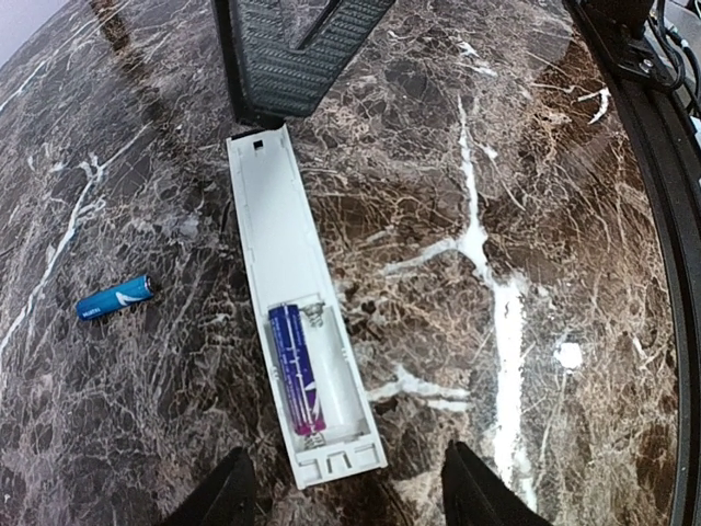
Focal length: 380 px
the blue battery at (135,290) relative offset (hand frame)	Left by 3.7 in, up by 0.6 in, forward by 2.7 in
